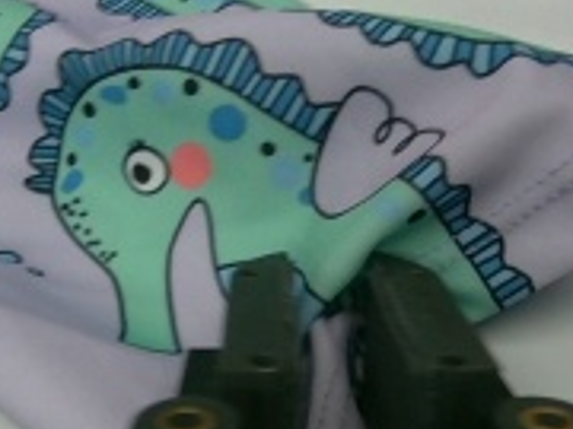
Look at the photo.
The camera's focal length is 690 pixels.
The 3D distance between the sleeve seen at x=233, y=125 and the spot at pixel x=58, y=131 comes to 0.032 m.
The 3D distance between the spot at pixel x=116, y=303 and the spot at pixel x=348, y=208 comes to 0.036 m.
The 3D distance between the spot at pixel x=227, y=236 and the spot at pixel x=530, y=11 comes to 0.081 m.
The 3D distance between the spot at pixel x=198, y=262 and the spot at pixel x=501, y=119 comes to 0.046 m.
